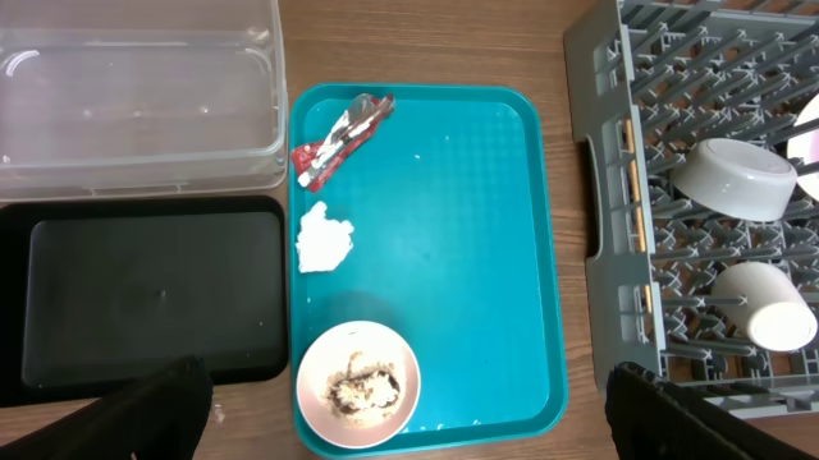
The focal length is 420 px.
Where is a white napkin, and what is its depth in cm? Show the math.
Location: (324, 239)
Edges: (325, 203), (325, 271)
Apparent size = 271 − 203 = 68 px
Real size ≈ 7.3 cm
Depth = focal length × real size ÷ apparent size = 420 × 7.3 ÷ 68 = 45.1 cm
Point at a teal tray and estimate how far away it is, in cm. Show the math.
Location: (474, 256)
Edges: (291, 276), (554, 249)
Apparent size = √((554 − 291)² + (276 − 249)²) = 264 px
Real size ≈ 30.5 cm
Depth = focal length × real size ÷ apparent size = 420 × 30.5 ÷ 264 = 48.5 cm
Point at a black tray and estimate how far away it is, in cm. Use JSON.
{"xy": [141, 294], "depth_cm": 42.8}
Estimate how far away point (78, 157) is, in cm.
43.9
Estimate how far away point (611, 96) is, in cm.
47.6
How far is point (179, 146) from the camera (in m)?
0.46
